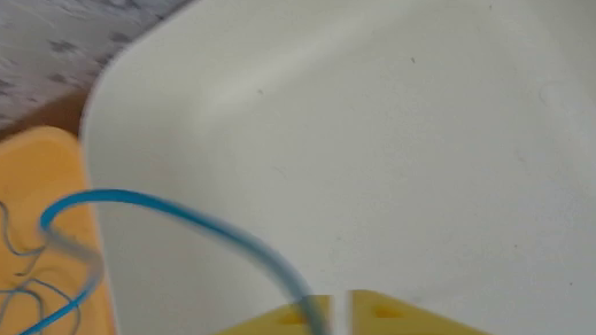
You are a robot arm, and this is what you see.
**Would pulling the white tray at 415,98 to the right bring it closer to the centre of the photo?**
No.

**Laying a cloth over one half of the frame, right or left, which half leaves the part of the white tray at 415,98 uncovered?**
Left.

